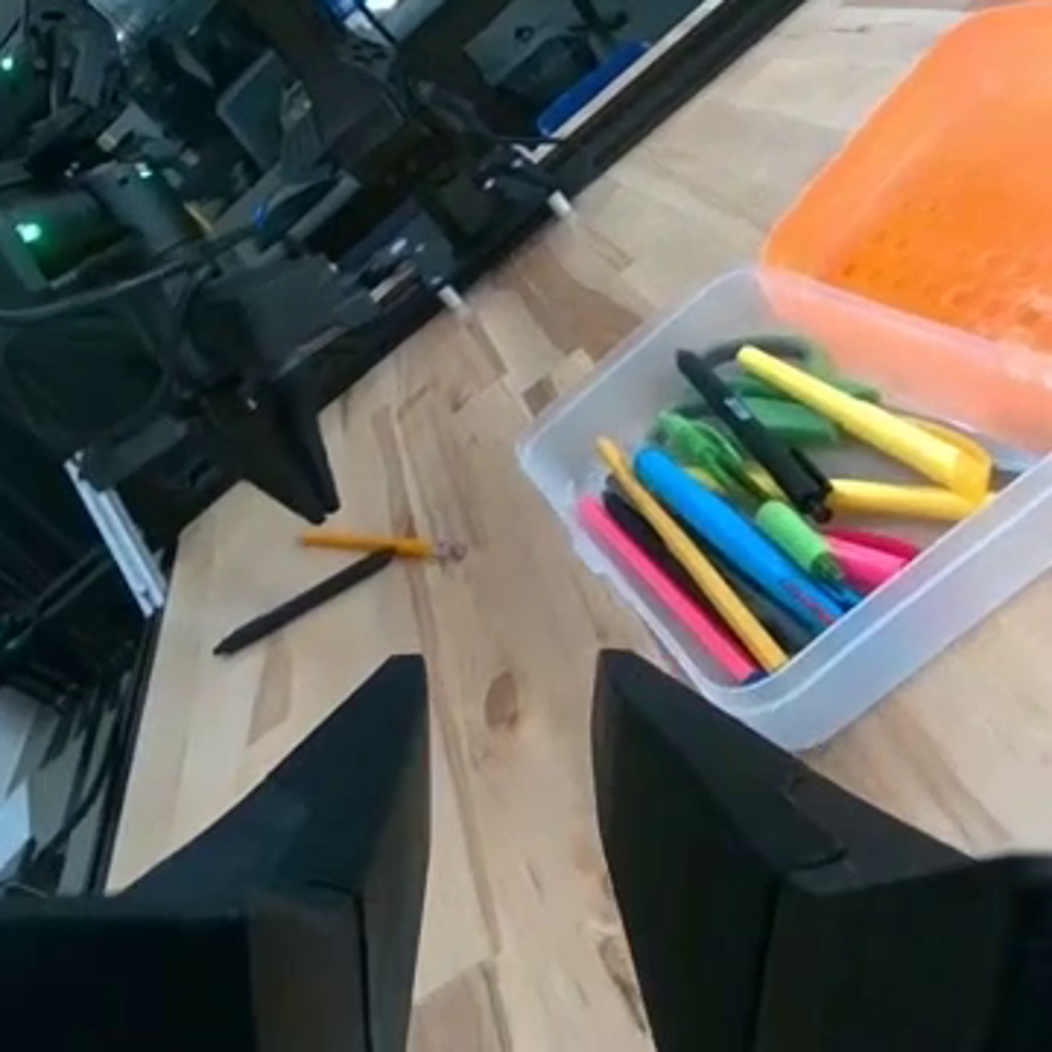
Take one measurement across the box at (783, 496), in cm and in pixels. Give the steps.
Physical size ≈ 14.3 cm
Opposite edges: (637, 611), (984, 339)
Apparent size = √((984 - 637)² + (611 - 339)²) = 441 px
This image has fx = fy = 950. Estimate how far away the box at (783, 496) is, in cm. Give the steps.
Depth = focal length · physical size / apparent size = 950 · 14.3 / 441 = 30.8 cm
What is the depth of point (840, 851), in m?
0.061
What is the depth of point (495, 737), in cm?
36.8
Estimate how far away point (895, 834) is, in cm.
6.3
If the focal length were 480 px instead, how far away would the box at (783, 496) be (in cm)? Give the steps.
Depth = focal length · physical size / apparent size = 480 · 14.3 / 441 = 15.6 cm
